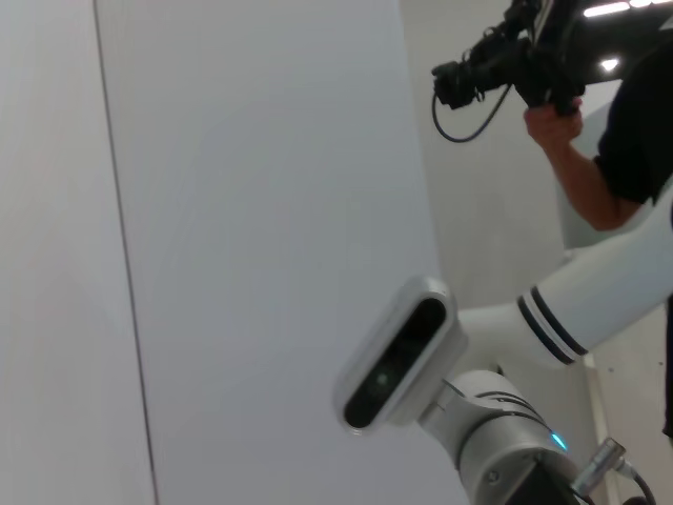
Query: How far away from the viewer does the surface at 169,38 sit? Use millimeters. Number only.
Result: 814
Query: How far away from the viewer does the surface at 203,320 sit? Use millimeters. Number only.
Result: 805
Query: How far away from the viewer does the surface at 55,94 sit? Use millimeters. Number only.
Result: 696
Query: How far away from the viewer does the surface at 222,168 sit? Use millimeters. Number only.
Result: 812
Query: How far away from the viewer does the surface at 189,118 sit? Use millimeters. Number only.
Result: 813
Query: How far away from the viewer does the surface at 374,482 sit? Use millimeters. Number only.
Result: 786
